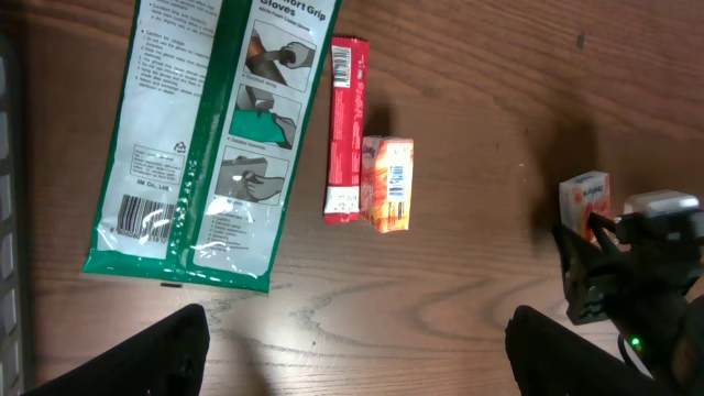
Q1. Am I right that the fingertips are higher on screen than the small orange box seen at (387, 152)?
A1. No.

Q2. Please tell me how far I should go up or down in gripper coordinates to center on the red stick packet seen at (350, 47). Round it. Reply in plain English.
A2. For the arm to point straight at the red stick packet seen at (350, 47), its up/down shift in the gripper frame is 5 cm up.

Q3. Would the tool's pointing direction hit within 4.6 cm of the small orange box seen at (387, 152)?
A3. yes

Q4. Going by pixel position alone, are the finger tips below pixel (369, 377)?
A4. No.

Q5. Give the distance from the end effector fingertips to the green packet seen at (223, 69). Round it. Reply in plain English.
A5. The gap from the gripper tips to the green packet seen at (223, 69) is around 23 cm.

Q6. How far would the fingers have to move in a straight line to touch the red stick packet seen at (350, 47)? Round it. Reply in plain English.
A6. Distance from the fingertips to the red stick packet seen at (350, 47): 25 cm.

